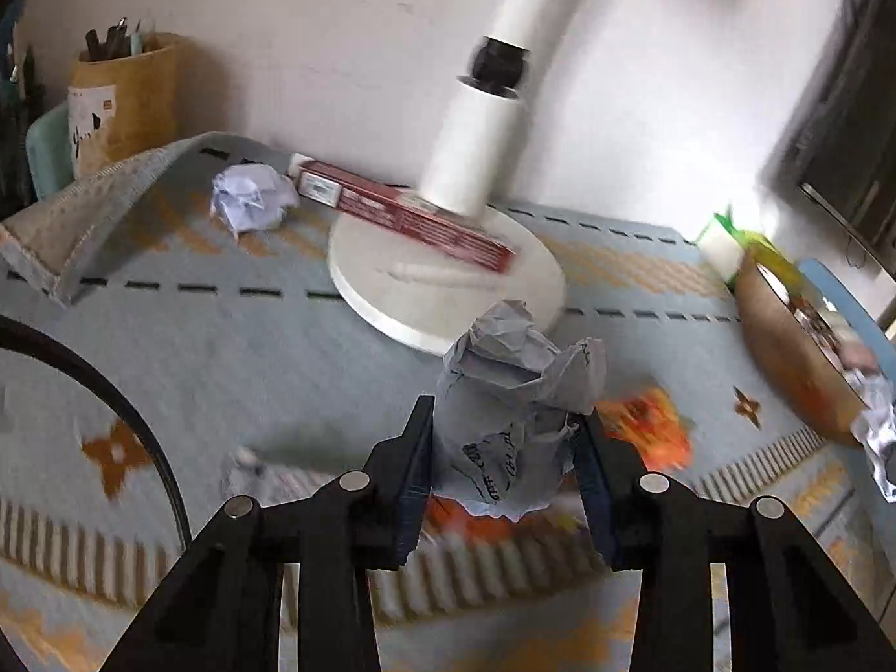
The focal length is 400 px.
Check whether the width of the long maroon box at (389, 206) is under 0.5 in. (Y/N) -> N.
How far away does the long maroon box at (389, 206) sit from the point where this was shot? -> About 25.2 cm.
